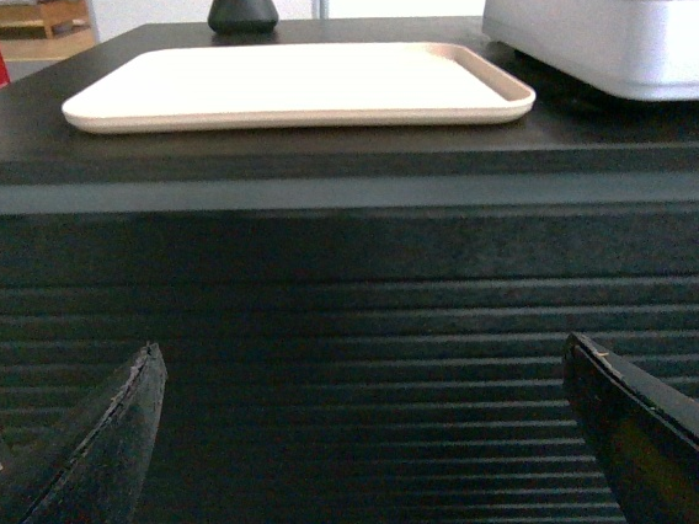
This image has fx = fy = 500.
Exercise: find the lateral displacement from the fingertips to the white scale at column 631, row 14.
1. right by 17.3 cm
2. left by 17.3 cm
1

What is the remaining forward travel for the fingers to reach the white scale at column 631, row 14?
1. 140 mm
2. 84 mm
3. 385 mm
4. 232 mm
4

